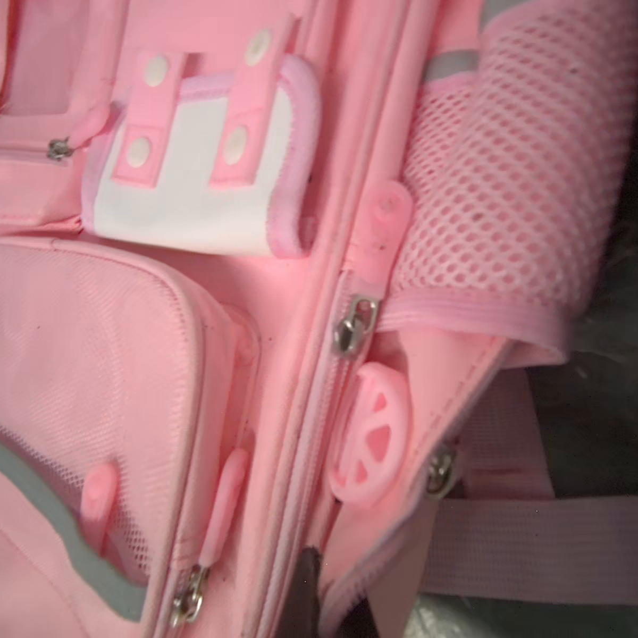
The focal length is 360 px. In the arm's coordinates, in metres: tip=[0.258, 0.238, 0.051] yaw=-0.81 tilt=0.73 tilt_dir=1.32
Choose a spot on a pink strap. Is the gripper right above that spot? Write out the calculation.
Pink strap: pixel (599, 554)
Where the gripper would land: (330, 527)
Offset right in the image ≈ 0.068 m
Offset up in the image ≈ -0.013 m
Image right, in the arm's axes = (cos(yaw), sin(yaw)) = (cos(-0.81), sin(-0.81)) = (0.689, -0.724)
Image up, in the arm's axes = (-sin(yaw), cos(yaw)) = (0.724, 0.689)
Move = offset right × image right + offset up × image up = 0.068 × (0.689, -0.724) + (-0.013) × (0.724, 0.689) = (0.037, -0.058) m
New position = tip + move = (0.258, 0.238) + (0.037, -0.058) = (0.295, 0.180) m
Distance to move = √(0.037² + (-0.058)²) = 0.069 m
Lined up (within 0.02 m)? 0.069 ≥ 0.02, so no
